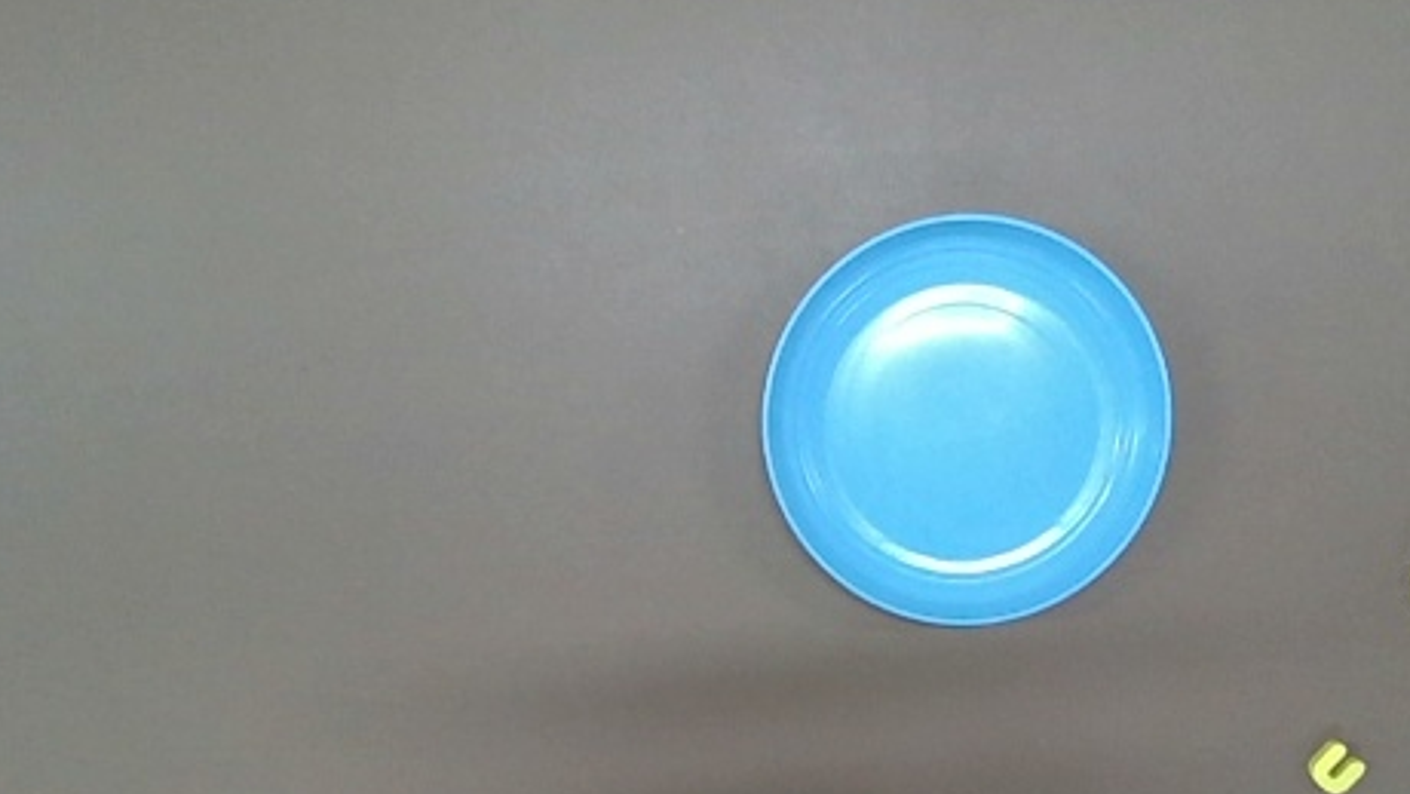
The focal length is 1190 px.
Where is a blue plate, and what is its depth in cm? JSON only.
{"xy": [967, 387], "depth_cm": 58.9}
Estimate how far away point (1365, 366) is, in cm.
59.5
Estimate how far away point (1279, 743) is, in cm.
62.5
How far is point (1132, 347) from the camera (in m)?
0.574
